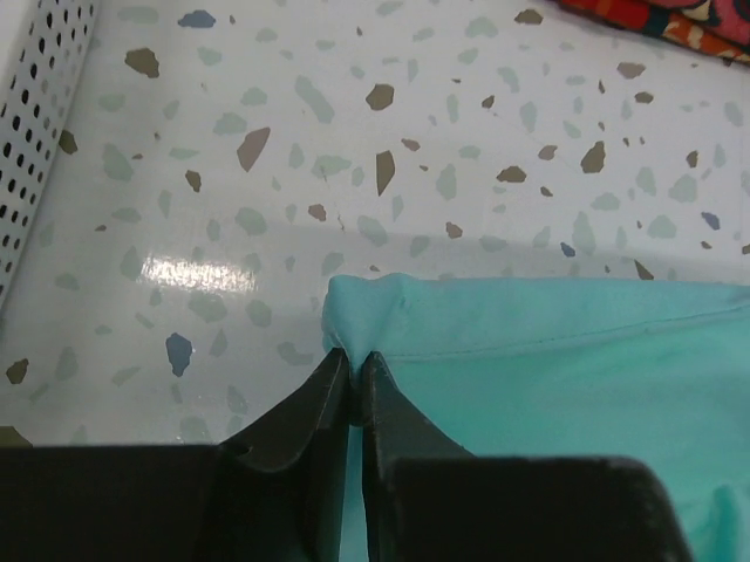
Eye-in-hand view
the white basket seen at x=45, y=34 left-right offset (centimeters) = 12.8 to the left
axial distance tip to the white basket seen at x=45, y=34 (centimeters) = 11.8
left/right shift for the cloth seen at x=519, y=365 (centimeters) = 8.1 to the right
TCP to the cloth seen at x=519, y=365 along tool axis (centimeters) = 4.8
